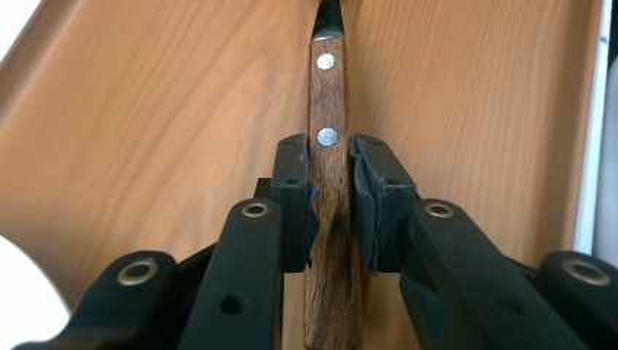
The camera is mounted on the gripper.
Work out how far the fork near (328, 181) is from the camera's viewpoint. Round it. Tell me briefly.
Around 10 cm.
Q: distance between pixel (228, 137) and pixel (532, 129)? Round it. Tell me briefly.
Looks like 11 cm.
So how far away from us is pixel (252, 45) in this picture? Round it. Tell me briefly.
15 cm, roughly.
